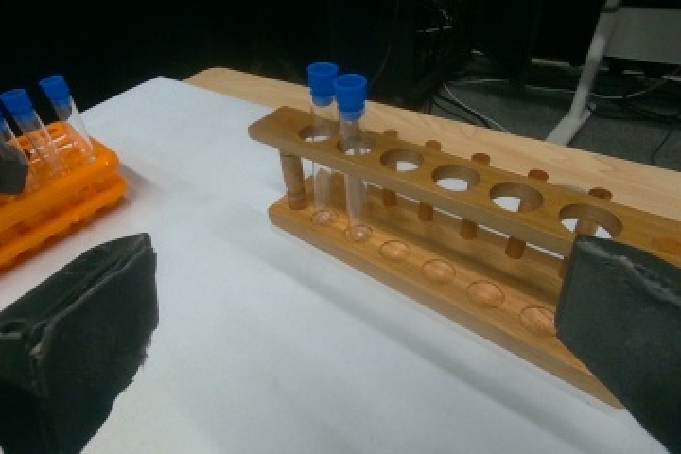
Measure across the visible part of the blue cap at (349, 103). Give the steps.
Actual size ≈ 2.3 cm
Endpoints: (349, 74), (349, 120)
Apparent size = 120 - 74 = 46 px
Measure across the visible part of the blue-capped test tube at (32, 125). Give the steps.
Actual size ≈ 6.8 cm
Endpoints: (10, 91), (63, 173)
Apparent size = √((63 - 10)² + (173 - 91)²) = 98 px
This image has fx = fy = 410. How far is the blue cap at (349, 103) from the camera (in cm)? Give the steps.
Depth = focal length · actual size / apparent size = 410 · 2.3 / 46 = 20.5 cm
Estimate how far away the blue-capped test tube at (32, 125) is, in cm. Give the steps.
Depth = focal length · actual size / apparent size = 410 · 6.8 / 98 = 28.4 cm
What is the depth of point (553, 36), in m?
1.82
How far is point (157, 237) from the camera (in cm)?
33.0
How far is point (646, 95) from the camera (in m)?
1.58
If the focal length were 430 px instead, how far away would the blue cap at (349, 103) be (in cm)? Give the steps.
Depth = focal length · actual size / apparent size = 430 · 2.3 / 46 = 21.5 cm
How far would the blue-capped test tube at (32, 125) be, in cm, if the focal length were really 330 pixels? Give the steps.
Depth = focal length · actual size / apparent size = 330 · 6.8 / 98 = 22.9 cm
